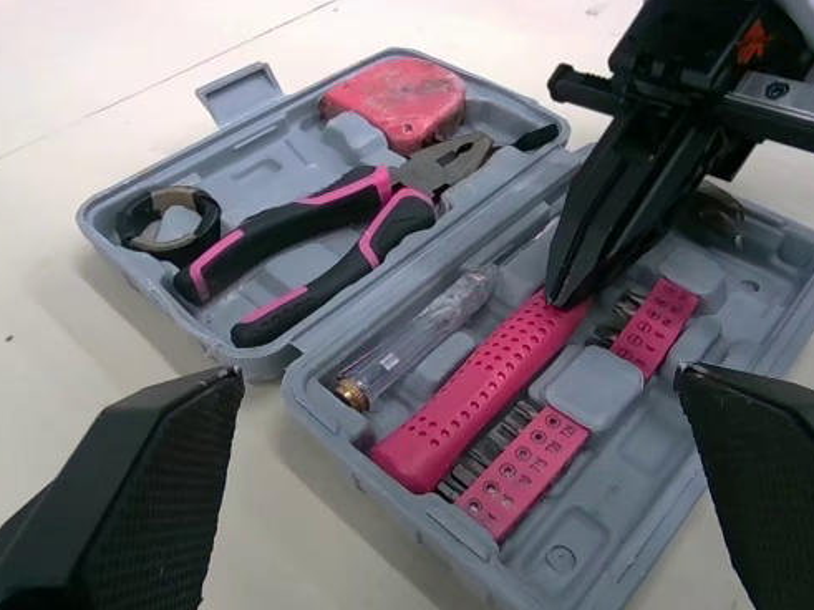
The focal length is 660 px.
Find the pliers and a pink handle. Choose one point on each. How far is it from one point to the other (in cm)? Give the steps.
Pliers: pixel (400, 198), depth: about 26.7 cm
Pink handle: pixel (421, 448), depth: about 19.0 cm
Gap in the image plane: about 8.9 cm
Depth gap = 26.7 - 19.0 = 7.7 cm
Total distance = sqrt(gap in the image plane^2 + depth gap^2) = sqrt(8.9^2 + 7.7^2) = 11.8 cm
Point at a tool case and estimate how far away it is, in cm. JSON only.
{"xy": [566, 572], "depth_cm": 17.7}
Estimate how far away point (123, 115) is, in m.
0.358
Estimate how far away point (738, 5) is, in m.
0.184
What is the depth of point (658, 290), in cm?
23.6
